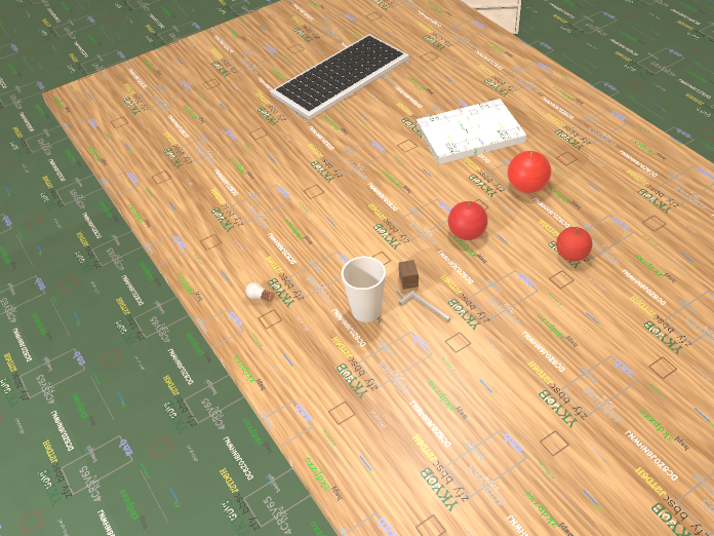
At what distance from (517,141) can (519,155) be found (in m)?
0.131

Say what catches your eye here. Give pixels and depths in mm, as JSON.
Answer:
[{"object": "cup", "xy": [363, 277], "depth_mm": 1322}, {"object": "block", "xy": [408, 274], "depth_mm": 1347}, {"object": "hex key", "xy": [425, 303], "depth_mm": 1337}, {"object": "keyboard", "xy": [339, 76], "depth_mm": 1764}]

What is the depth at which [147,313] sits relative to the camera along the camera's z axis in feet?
7.359

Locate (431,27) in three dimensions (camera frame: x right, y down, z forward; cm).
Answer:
(17.7, -57.3, 190.3)

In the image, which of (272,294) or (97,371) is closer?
(272,294)

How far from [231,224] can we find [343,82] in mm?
456

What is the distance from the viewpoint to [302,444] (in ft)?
3.885

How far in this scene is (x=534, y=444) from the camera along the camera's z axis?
1.160m

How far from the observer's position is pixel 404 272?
53.16 inches

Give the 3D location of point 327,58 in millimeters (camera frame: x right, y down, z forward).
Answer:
(-67, -478, 1820)

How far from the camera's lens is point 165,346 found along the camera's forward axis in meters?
2.162

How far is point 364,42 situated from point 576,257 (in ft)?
2.578

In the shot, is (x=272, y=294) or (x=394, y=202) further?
(x=394, y=202)

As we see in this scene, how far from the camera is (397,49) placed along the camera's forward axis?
5.985 ft

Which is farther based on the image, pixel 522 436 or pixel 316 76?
pixel 316 76

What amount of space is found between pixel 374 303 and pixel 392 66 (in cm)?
71.6

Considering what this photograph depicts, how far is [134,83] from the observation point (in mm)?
1825

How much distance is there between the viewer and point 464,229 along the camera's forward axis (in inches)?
54.85
